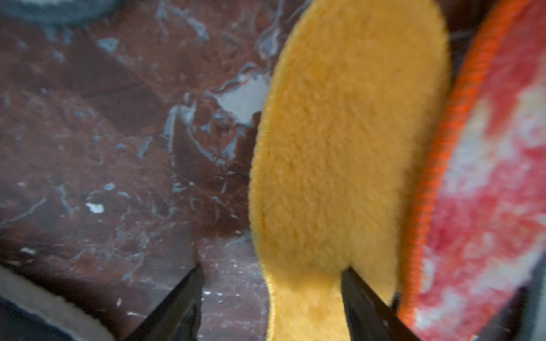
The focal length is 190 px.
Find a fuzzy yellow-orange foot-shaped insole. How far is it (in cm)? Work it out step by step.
Position in the image: (323, 175)
Edge pixels: (256, 145), (414, 187)
Apparent size = √((414 − 256)² + (187 − 145)²) = 163 px
Actual size ≈ 6.7 cm
Depth = focal length × actual size ÷ apparent size = 190 × 6.7 ÷ 163 = 7.8 cm
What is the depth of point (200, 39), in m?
0.062
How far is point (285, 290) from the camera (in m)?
0.093
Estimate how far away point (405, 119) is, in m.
0.071
